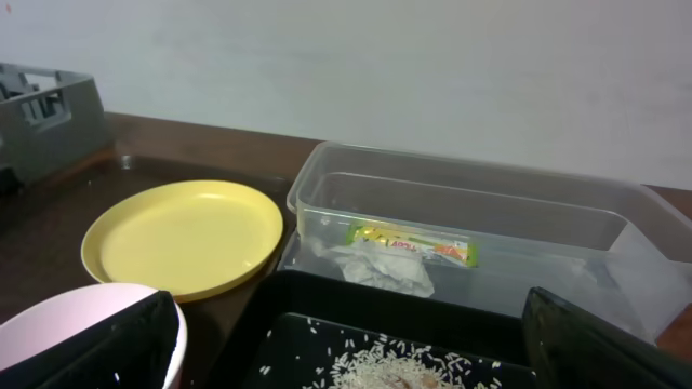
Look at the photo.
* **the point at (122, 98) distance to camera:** 25.6 in
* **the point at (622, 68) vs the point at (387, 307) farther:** the point at (622, 68)
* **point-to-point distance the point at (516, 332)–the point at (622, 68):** 17.7 in
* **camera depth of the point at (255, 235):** 14.7 in
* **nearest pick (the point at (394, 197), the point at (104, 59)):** the point at (394, 197)
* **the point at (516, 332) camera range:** 10.2 in
